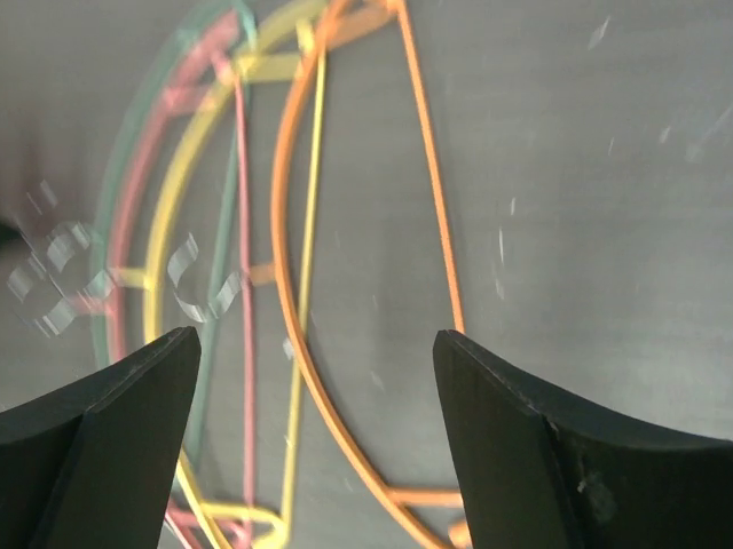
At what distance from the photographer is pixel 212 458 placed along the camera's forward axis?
0.345 m

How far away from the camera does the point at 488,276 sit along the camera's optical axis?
30.5 cm

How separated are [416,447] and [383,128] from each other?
0.675 feet

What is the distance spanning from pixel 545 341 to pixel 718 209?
111 mm

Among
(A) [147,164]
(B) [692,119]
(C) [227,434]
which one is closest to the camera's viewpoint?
(B) [692,119]

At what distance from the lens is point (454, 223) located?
31.3 cm

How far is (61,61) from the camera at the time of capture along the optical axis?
0.421 metres

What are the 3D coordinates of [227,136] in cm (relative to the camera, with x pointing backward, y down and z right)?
(-36.4, -10.3, -10.5)

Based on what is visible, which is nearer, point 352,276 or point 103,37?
point 352,276

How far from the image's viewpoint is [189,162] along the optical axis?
37.3 cm

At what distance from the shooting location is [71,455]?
71mm

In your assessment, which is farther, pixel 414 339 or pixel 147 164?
pixel 147 164

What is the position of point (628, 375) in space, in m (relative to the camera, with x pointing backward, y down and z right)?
(-0.280, 0.055, 0.141)

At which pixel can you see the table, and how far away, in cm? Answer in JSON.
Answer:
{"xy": [315, 334], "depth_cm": 33.2}

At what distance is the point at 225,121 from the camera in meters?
0.366

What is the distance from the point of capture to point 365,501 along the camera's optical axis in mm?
312

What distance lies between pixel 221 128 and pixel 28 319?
24.3 cm

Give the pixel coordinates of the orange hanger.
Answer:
(278, 229)

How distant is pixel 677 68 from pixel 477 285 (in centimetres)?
16.0
